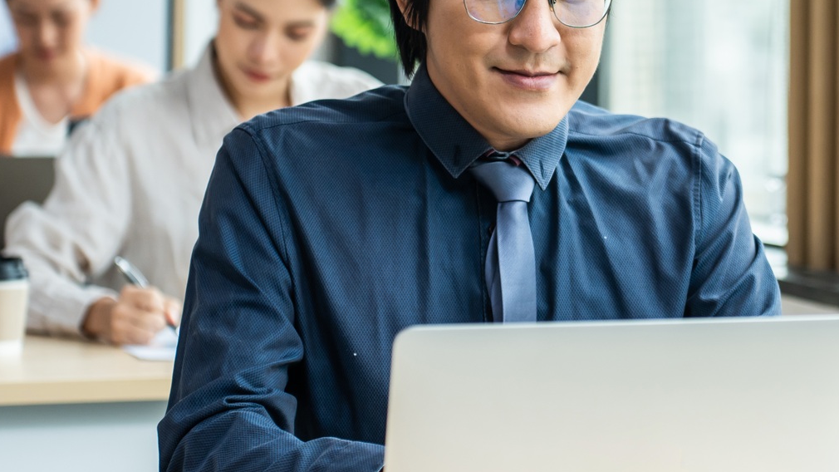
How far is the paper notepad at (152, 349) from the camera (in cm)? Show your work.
Opposite edges: (123, 346), (176, 349)
Real size ≈ 8.0 cm
Size in pixels = √((176 - 123)² + (349 - 346)²) = 53 px
Focal length ≈ 1560 px
Distance from the camera = focal length · real size / size in pixels = 1560 · 8.0 / 53 = 235.5 cm
